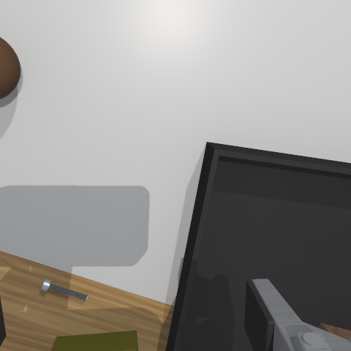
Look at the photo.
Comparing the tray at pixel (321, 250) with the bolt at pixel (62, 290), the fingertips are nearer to the bolt.
